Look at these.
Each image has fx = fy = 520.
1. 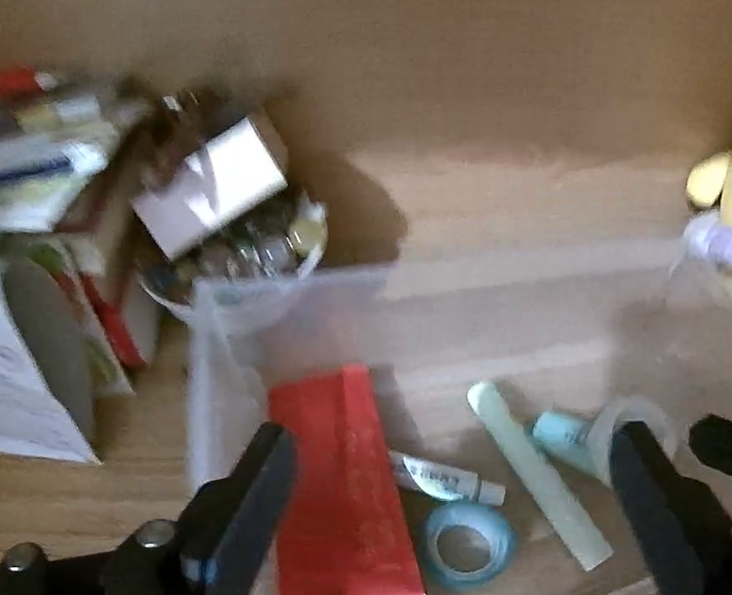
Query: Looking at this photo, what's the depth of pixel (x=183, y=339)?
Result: In camera coordinates, pixel (x=183, y=339) has a depth of 29.2 centimeters.
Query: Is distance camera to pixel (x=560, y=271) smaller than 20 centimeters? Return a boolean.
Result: false
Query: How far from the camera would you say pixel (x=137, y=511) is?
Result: The estimated depth of pixel (x=137, y=511) from the camera is 22.0 centimeters.
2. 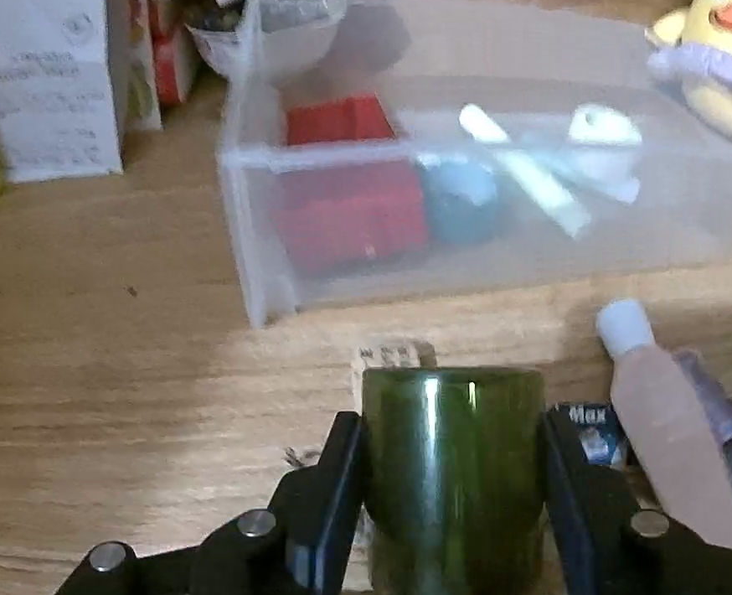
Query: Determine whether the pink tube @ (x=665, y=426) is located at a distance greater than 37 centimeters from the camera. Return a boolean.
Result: false
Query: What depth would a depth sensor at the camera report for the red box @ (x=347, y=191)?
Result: Seen from the camera, the red box @ (x=347, y=191) lies at a depth of 15.6 centimeters.
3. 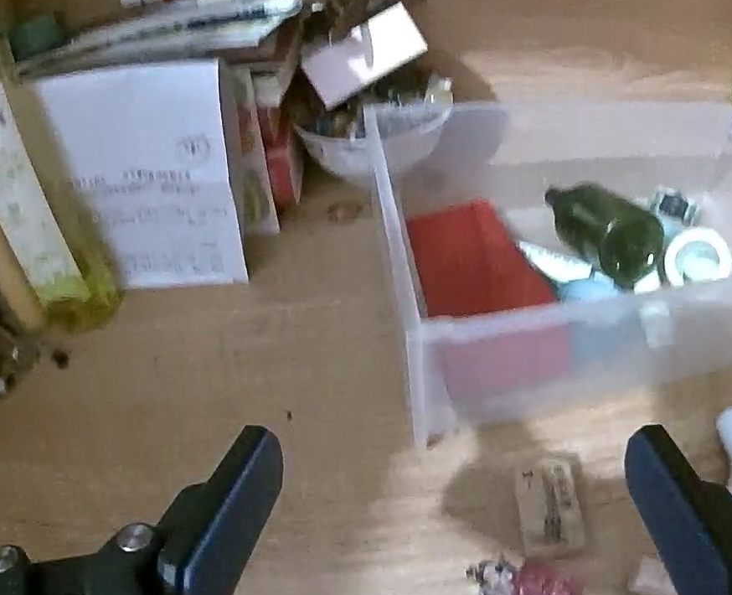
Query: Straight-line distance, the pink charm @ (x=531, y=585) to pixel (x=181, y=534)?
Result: The 3D distance between the pink charm @ (x=531, y=585) and pixel (x=181, y=534) comes to 13.8 centimeters.
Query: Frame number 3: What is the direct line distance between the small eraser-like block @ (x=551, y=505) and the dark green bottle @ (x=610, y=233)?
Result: The segment joining the small eraser-like block @ (x=551, y=505) and the dark green bottle @ (x=610, y=233) has a length of 12.9 centimeters.
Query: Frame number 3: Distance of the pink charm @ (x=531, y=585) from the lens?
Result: Judging by eye, the pink charm @ (x=531, y=585) is 15.8 centimeters from the camera.
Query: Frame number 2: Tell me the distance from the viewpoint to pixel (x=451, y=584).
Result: The depth at pixel (x=451, y=584) is 9.1 centimeters.
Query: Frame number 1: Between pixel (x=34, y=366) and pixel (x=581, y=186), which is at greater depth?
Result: Between pixel (x=34, y=366) and pixel (x=581, y=186), the object deeper in the scene is pixel (x=581, y=186).
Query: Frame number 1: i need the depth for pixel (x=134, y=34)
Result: In camera coordinates, pixel (x=134, y=34) has a depth of 23.5 centimeters.
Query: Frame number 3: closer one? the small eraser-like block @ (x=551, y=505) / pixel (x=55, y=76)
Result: For the small eraser-like block @ (x=551, y=505) versus pixel (x=55, y=76), closer to the camera is the small eraser-like block @ (x=551, y=505).
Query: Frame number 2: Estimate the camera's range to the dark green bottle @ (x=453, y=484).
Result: Seen from the camera, the dark green bottle @ (x=453, y=484) lies at a depth of 9.4 centimeters.
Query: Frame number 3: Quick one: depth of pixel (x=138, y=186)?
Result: Pixel (x=138, y=186) appears at a camera distance of 25.3 centimeters.
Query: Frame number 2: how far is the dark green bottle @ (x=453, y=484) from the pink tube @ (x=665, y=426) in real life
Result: The actual distance between the pink tube @ (x=665, y=426) and the dark green bottle @ (x=453, y=484) is close to 9.9 centimeters.
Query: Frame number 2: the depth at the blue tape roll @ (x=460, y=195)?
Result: The blue tape roll @ (x=460, y=195) is at a depth of 16.7 centimeters.
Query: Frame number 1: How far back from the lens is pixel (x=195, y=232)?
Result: Pixel (x=195, y=232) appears at a camera distance of 23.9 centimeters.
